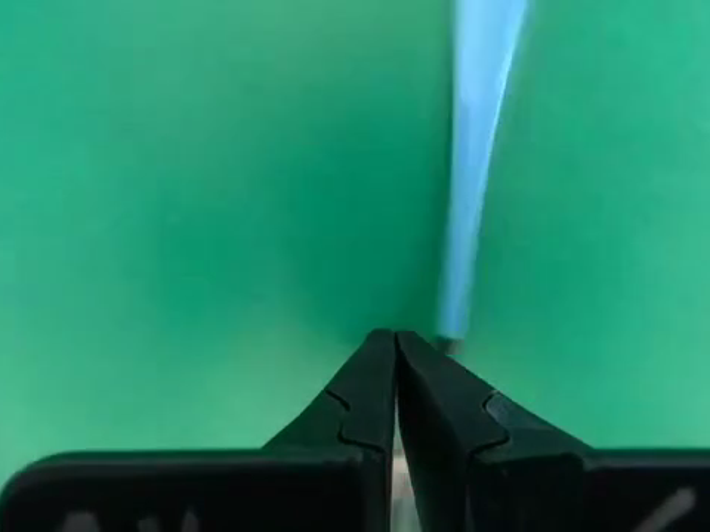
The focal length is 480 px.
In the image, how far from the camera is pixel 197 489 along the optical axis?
0.116ft

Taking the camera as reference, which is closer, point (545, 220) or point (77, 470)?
point (77, 470)

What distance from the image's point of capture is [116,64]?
8.7 cm

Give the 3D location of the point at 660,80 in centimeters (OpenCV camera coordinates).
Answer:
(5.6, -3.4, 8.8)

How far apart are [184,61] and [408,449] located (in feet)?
0.274

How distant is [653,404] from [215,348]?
9.7 cm

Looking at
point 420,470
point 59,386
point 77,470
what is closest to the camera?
point 77,470

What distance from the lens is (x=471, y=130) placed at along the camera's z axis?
3.55 inches

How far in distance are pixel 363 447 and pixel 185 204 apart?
0.060 metres

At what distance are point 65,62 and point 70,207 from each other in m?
0.027

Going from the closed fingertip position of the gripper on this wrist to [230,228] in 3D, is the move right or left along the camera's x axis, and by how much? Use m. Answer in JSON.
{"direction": "left", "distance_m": 0.034}

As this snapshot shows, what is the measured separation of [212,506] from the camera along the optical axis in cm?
3.6

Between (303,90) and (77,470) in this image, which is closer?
(77,470)

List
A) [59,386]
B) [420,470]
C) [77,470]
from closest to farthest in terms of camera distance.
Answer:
[77,470]
[420,470]
[59,386]

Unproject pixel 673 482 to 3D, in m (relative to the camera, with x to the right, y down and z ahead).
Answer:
(0.024, 0.016, 0.035)

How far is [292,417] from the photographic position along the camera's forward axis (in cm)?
10.7

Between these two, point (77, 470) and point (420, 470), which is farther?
point (420, 470)

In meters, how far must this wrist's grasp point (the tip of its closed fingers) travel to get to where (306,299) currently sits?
0.025

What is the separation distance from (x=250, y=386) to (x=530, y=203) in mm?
70

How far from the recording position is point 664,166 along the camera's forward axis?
9.2cm

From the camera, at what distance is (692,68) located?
87 millimetres

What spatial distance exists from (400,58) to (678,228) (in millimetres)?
64

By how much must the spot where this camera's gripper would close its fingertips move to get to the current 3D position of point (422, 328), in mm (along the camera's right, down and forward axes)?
(5, -7, -8)

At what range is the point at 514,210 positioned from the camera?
3.72 inches

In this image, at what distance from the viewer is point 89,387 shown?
10.5 centimetres

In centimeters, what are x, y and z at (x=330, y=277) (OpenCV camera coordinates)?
(-0.5, 0.2, 9.8)
